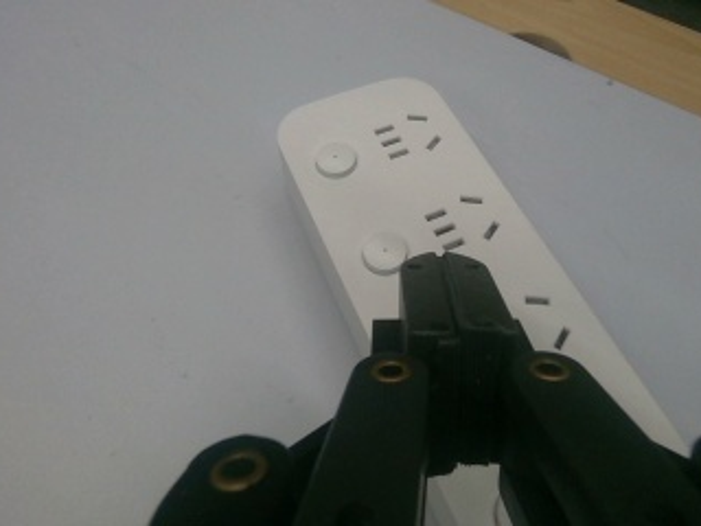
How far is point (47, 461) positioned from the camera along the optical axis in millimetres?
159

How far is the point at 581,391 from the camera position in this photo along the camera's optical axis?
0.208ft

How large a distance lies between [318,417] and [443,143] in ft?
0.351

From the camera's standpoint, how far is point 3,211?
205mm

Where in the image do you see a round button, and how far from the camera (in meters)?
(384, 253), 0.152 meters

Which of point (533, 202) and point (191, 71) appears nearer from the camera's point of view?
point (533, 202)

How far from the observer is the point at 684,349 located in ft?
0.548

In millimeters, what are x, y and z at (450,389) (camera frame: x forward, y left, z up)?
(75, -16, -20)

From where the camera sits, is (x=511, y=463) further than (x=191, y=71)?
No

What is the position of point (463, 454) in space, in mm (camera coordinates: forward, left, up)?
(78, -19, -32)

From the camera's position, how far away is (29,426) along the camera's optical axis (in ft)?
0.538

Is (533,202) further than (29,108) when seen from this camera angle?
No

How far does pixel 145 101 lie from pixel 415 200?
5.81 inches

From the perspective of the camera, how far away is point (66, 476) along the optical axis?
156 mm

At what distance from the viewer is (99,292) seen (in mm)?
186

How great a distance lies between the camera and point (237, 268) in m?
0.189

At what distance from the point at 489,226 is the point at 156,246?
129mm

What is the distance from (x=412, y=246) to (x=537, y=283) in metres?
0.041
